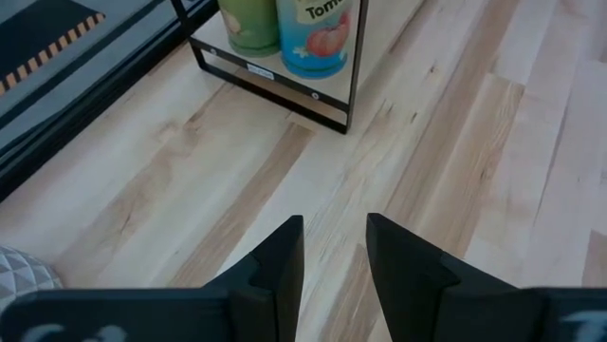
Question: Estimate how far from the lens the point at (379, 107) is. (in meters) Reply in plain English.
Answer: From the lens, the point at (379, 107) is about 0.34 meters away.

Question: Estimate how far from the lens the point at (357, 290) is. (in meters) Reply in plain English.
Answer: From the lens, the point at (357, 290) is about 0.25 meters away.

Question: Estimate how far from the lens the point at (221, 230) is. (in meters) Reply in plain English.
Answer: From the lens, the point at (221, 230) is about 0.28 meters away.

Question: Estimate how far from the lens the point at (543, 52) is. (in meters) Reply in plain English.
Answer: From the lens, the point at (543, 52) is about 0.38 meters away.

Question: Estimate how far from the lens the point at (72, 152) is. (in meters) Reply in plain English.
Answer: From the lens, the point at (72, 152) is about 0.33 meters away.

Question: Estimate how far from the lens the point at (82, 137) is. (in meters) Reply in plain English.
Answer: From the lens, the point at (82, 137) is about 0.34 meters away.

